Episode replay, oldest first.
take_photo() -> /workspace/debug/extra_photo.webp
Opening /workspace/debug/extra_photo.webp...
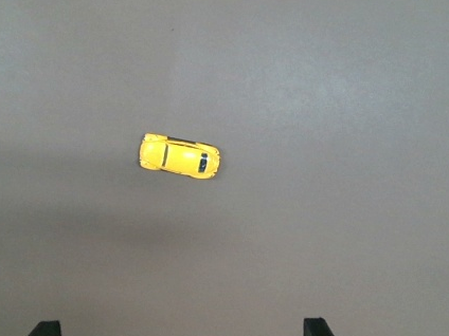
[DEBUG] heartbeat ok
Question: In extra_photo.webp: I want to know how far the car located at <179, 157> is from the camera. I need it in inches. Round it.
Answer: 20 inches.

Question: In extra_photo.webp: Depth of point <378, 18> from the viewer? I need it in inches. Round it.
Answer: Close to 21 inches.

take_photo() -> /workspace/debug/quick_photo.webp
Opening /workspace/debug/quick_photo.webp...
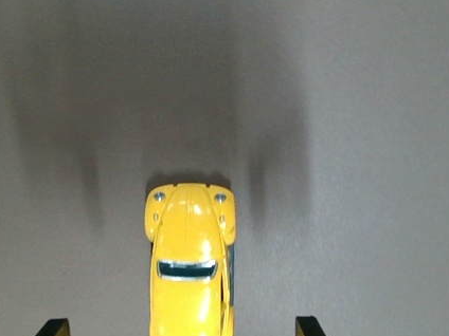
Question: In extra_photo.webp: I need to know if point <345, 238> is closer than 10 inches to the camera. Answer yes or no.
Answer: no

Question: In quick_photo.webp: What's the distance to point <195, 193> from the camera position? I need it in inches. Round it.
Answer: Looks like 8 inches.

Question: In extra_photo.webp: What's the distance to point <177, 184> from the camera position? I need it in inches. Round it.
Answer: Point <177, 184> sits about 22 inches away.

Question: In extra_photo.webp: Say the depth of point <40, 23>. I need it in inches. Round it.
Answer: Estimated at 21 inches.

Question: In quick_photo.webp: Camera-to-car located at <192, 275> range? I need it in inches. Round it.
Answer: Roughly 7 inches.

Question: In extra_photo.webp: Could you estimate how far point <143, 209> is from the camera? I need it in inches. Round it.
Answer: The depth is 22 inches.

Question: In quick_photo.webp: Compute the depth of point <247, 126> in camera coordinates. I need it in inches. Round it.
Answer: Roughly 8 inches.

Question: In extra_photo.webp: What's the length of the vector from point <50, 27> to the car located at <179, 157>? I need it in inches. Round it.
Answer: Best guess: 10 inches.

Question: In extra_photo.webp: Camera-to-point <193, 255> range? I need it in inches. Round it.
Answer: It's about 23 inches away.

